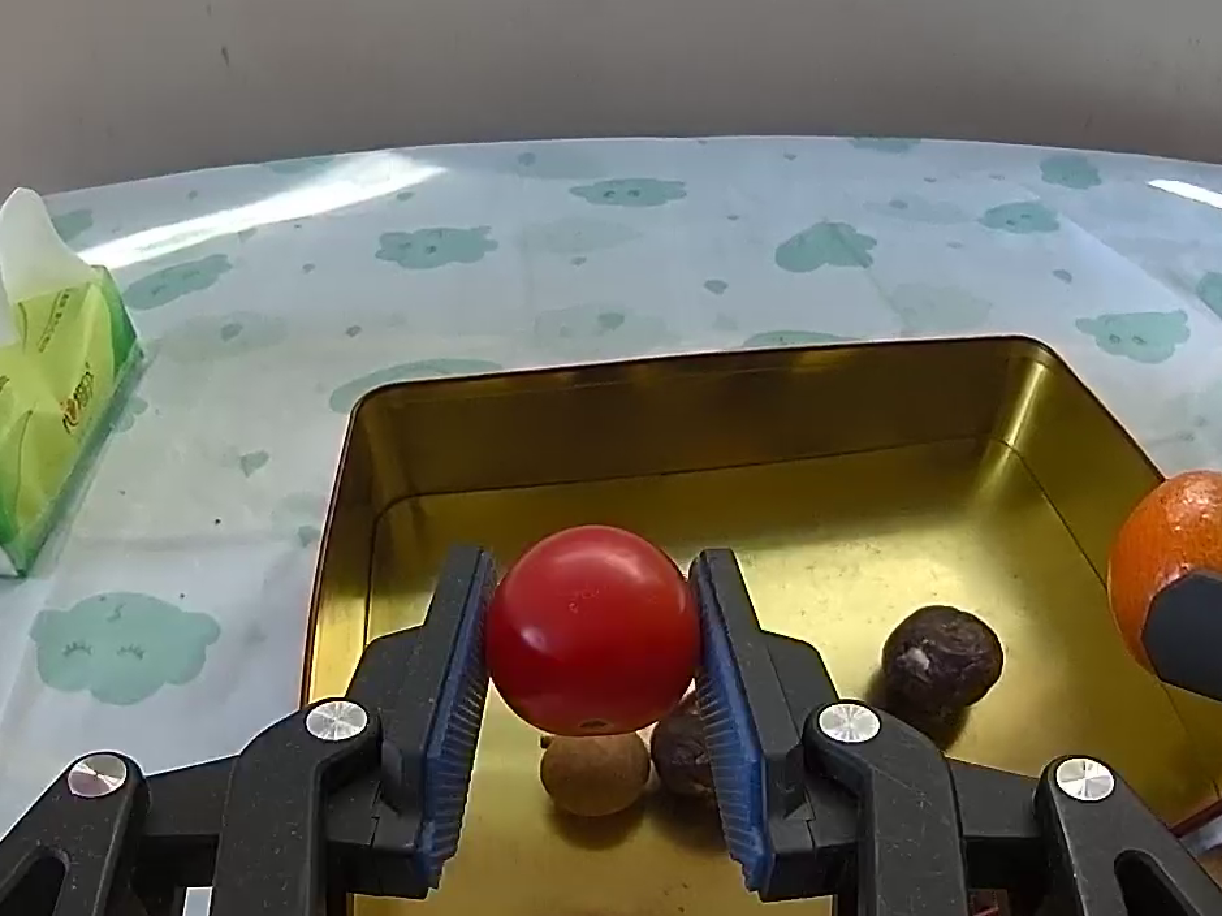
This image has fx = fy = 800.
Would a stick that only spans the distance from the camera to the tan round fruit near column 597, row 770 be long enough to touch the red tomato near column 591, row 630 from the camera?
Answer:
yes
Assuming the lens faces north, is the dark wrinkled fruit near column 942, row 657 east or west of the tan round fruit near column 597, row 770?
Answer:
east
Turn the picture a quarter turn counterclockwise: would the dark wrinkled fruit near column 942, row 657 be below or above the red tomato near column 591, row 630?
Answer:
above
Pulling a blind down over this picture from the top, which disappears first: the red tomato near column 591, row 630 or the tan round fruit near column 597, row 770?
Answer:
the red tomato
